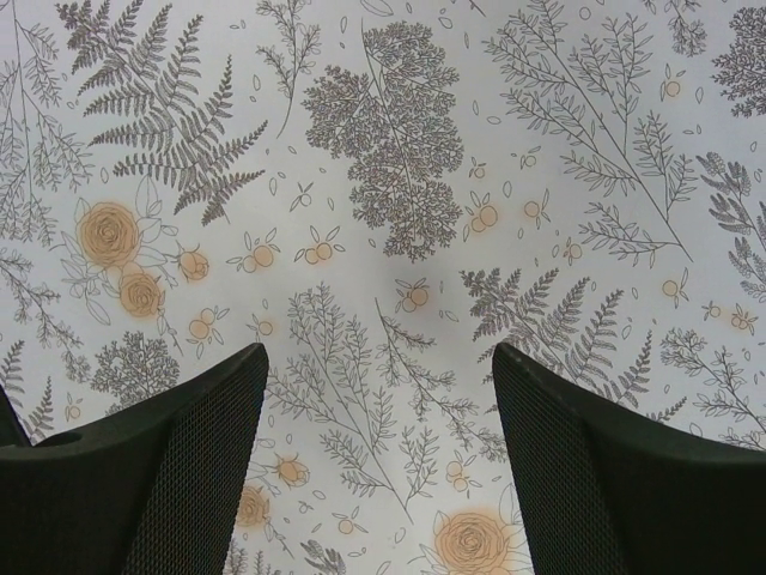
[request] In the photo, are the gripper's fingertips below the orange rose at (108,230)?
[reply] yes
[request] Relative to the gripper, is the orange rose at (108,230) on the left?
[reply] yes
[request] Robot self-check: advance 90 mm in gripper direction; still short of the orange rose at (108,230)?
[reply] yes
